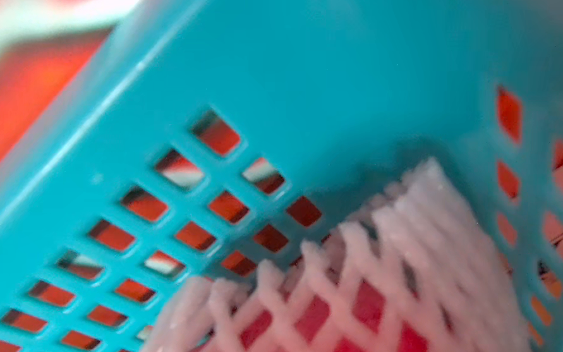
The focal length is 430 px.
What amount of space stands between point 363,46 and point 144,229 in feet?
0.170

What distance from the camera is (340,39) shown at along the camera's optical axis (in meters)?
0.073

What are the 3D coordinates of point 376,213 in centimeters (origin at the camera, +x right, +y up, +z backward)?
(1.8, -0.7, -7.7)

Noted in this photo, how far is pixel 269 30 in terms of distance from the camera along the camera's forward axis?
0.071 m

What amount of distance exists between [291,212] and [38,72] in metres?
0.054

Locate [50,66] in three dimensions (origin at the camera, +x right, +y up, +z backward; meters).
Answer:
(-0.043, 0.018, -0.091)

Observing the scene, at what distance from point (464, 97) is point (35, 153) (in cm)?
7.5

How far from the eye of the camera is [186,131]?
7.7cm

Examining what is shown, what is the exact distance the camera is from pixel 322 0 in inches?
2.72

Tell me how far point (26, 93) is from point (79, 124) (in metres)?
0.025

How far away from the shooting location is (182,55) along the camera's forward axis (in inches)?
2.82

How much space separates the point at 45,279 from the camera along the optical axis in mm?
90

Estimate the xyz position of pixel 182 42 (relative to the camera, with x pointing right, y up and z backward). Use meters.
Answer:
(-0.014, 0.018, -0.071)

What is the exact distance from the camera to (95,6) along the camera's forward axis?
86 mm

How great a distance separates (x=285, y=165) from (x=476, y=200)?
39 mm

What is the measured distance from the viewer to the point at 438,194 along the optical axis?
3.13 inches

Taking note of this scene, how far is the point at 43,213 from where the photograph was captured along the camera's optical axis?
8.2 cm
